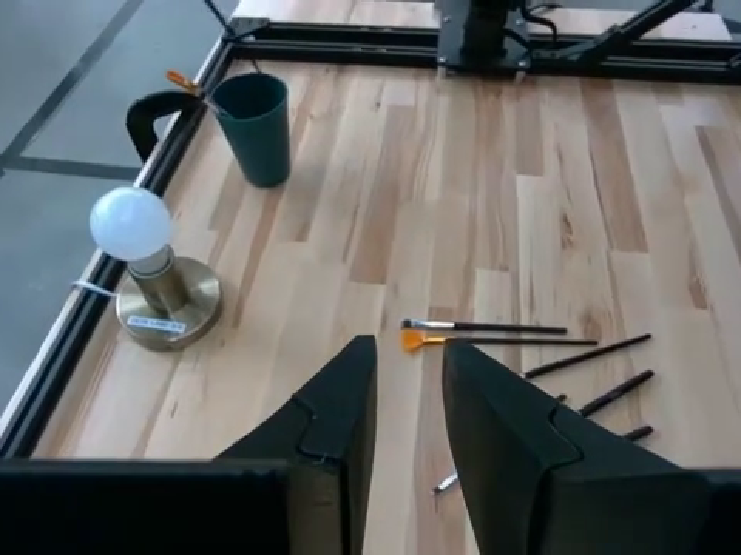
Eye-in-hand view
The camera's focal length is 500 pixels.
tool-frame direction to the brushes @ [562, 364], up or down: down
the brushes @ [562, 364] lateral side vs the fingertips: right
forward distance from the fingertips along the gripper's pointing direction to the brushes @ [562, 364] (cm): 30
